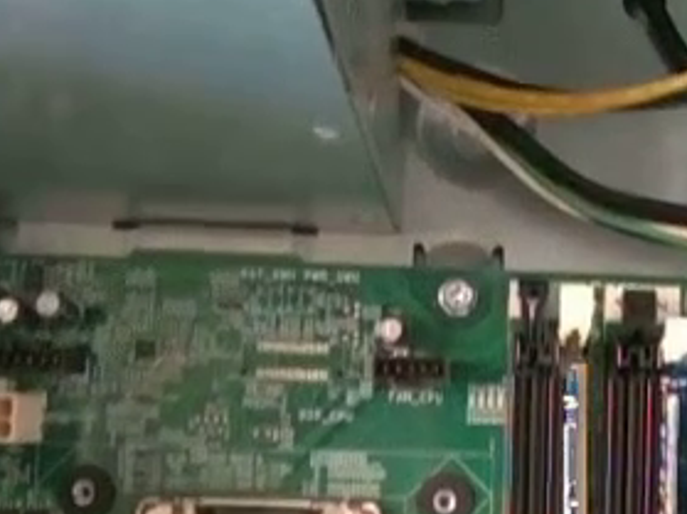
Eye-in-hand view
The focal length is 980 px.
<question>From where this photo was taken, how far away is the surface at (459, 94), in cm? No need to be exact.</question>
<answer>20 centimetres</answer>
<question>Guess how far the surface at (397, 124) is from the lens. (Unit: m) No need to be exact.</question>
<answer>0.21 metres</answer>
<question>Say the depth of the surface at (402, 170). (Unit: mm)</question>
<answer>223 millimetres</answer>
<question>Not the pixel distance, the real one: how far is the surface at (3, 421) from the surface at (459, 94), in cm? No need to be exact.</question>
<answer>11 centimetres</answer>
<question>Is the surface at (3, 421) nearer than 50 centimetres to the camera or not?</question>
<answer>yes</answer>
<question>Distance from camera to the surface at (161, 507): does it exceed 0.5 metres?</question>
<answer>no</answer>
